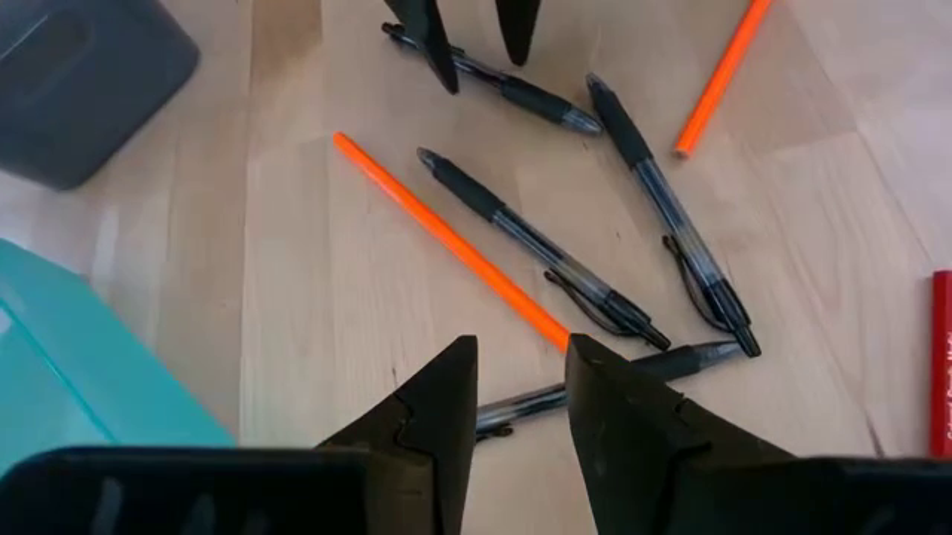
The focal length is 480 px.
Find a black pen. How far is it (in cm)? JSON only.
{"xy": [586, 289], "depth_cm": 19.3}
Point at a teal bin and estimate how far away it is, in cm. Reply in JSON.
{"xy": [91, 393], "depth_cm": 16.4}
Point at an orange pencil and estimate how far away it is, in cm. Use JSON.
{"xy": [692, 127], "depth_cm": 20.7}
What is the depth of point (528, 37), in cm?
22.9
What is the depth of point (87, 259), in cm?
26.7
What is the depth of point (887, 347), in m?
0.17
